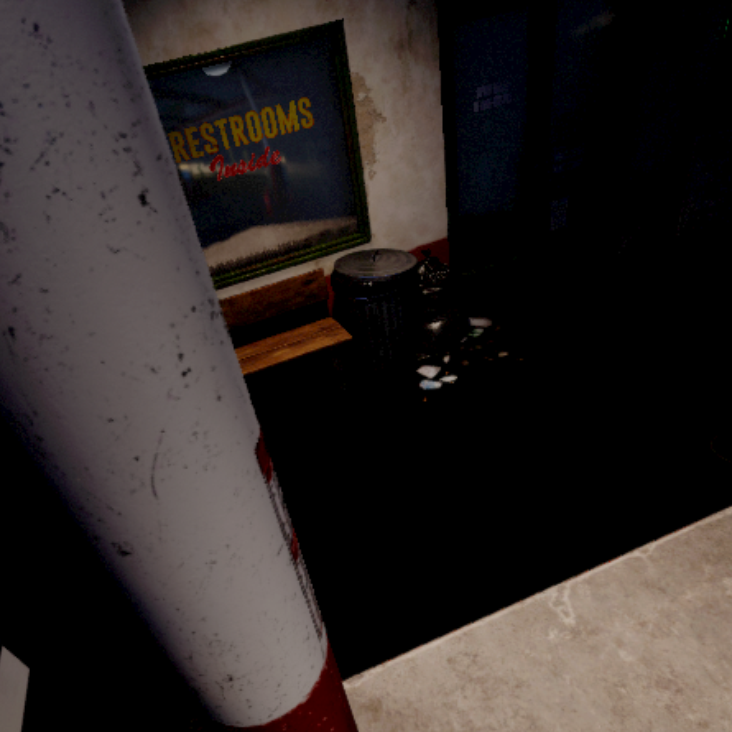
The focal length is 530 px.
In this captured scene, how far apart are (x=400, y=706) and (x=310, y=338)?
9.40 feet

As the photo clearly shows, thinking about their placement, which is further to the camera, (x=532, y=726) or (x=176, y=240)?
(x=532, y=726)

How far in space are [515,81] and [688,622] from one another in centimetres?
419

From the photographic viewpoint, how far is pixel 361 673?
7.44 feet

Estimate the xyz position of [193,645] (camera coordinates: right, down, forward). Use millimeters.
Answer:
(-251, 404, 712)

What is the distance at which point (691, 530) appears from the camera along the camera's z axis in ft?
8.88

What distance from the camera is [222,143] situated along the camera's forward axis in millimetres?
3919

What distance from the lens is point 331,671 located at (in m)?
0.98

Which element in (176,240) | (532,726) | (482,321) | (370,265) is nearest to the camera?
(176,240)

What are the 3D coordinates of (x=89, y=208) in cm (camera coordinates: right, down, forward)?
(-23, -13, 43)

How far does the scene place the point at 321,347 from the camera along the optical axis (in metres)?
4.23

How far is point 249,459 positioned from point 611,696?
2163mm

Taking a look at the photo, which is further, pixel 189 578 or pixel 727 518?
pixel 727 518

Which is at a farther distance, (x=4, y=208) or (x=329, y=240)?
(x=329, y=240)

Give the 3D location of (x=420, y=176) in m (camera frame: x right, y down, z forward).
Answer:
(0.42, -1.57, 4.61)

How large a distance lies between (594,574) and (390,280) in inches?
95.1

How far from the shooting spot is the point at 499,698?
2.11 metres

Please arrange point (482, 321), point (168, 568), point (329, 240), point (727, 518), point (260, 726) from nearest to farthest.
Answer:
point (168, 568)
point (260, 726)
point (727, 518)
point (329, 240)
point (482, 321)

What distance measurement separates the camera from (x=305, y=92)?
4.01 meters

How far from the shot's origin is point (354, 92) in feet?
13.5

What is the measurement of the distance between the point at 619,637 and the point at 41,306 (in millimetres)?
2593

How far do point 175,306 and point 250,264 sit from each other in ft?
13.2

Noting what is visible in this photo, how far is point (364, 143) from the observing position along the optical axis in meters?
4.30
